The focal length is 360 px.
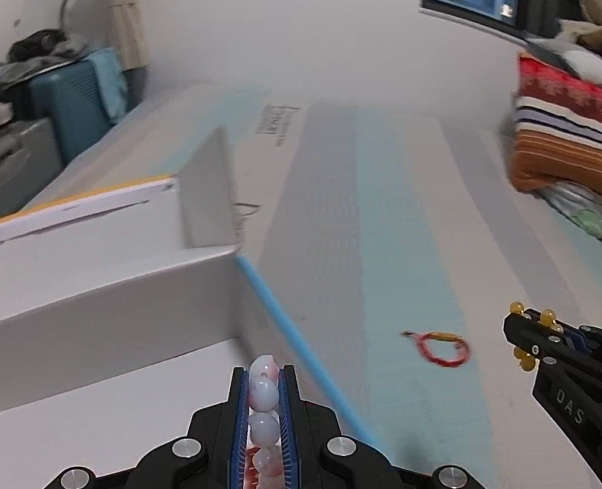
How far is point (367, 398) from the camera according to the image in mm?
342

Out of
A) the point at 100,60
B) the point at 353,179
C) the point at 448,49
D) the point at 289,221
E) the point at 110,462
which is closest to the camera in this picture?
the point at 110,462

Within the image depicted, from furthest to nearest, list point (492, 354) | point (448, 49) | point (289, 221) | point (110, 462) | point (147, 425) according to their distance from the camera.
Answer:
1. point (448, 49)
2. point (289, 221)
3. point (492, 354)
4. point (147, 425)
5. point (110, 462)

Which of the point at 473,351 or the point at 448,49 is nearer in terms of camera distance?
the point at 473,351

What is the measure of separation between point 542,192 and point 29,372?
1.192 metres

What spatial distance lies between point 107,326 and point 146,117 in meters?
0.874

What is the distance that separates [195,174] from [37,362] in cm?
28.4

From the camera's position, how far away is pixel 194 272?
311 mm

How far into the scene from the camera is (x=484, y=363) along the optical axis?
15.33 inches

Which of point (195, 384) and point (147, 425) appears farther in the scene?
point (195, 384)

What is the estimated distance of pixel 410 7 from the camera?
1.003 metres

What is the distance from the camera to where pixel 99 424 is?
0.275 m

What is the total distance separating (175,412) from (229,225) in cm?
19.1

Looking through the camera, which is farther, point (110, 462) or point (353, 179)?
point (353, 179)

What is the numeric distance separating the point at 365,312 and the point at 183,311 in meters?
0.227

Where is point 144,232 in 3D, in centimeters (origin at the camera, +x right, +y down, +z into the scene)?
(-22.9, -2.2, 49.4)

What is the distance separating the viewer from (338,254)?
0.548m

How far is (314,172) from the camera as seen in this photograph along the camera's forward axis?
0.798 m

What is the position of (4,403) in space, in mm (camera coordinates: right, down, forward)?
(-311, 158, 253)

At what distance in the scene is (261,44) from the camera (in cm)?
111.3

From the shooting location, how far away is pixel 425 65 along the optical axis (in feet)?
3.639

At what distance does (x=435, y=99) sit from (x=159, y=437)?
129.7 centimetres

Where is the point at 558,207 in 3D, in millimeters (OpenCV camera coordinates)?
(757, -136, 854)
